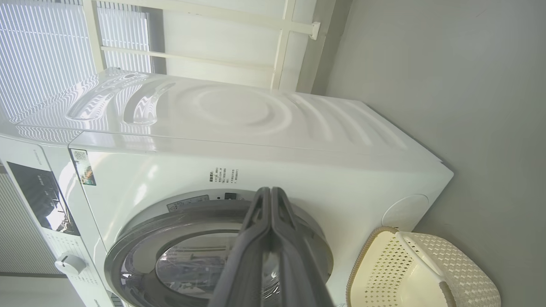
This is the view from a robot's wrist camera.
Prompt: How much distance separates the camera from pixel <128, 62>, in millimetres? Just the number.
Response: 1186

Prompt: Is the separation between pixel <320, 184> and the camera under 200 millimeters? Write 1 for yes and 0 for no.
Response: 0

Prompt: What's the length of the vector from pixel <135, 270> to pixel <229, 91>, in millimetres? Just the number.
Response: 517

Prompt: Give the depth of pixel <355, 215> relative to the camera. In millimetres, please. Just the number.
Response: 470

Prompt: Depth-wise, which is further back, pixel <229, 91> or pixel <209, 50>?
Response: pixel <209, 50>

